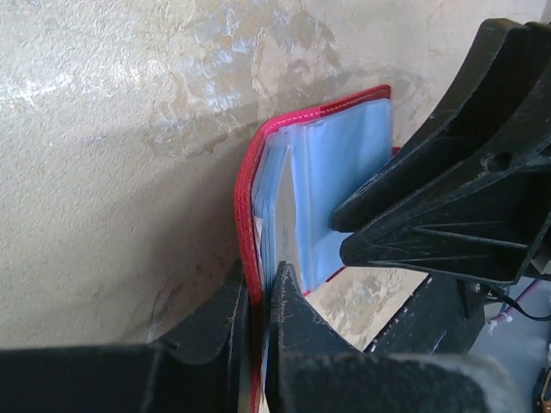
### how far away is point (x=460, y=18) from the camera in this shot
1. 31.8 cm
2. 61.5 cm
1

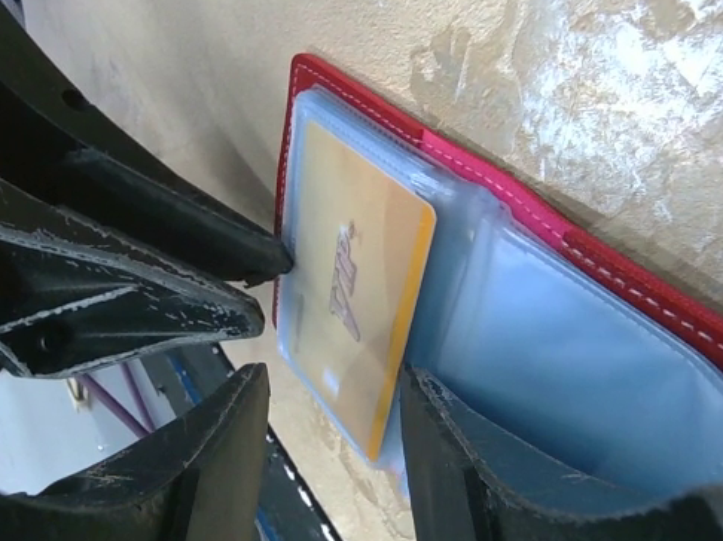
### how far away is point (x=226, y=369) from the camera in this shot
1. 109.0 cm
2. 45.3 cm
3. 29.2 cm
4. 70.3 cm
3

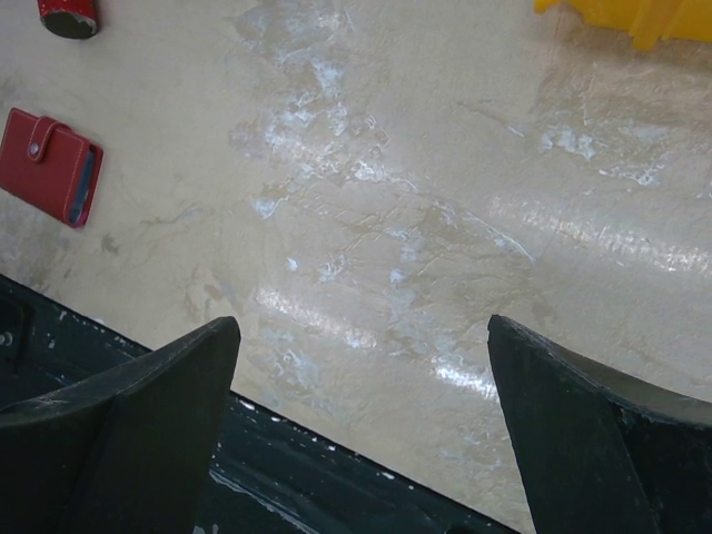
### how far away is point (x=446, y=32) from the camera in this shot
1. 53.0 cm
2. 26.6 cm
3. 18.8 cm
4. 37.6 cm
2

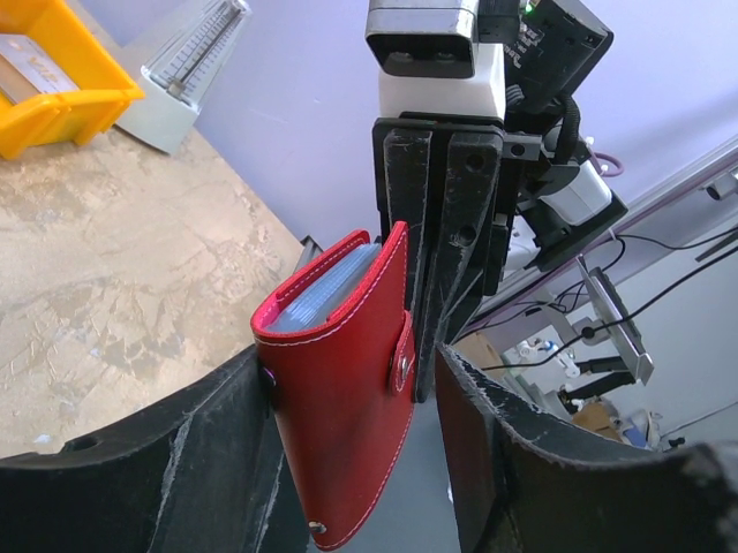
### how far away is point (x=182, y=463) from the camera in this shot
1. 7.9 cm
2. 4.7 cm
1

